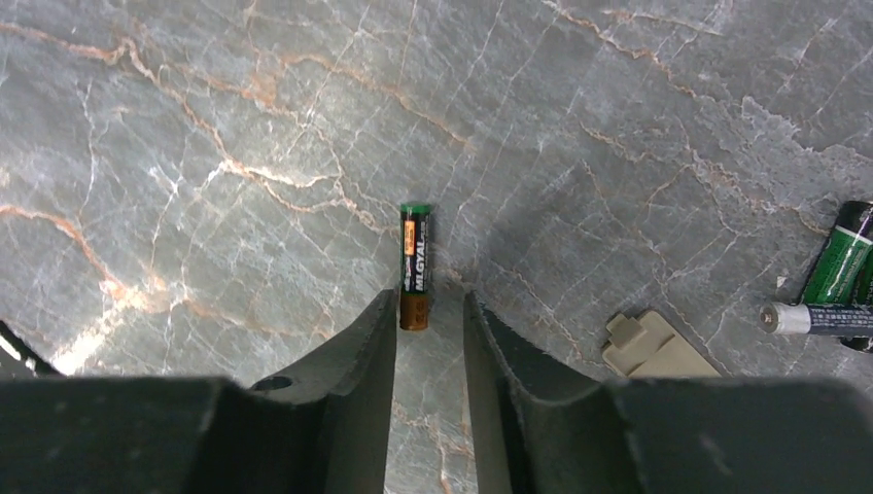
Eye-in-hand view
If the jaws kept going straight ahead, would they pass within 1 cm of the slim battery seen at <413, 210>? no
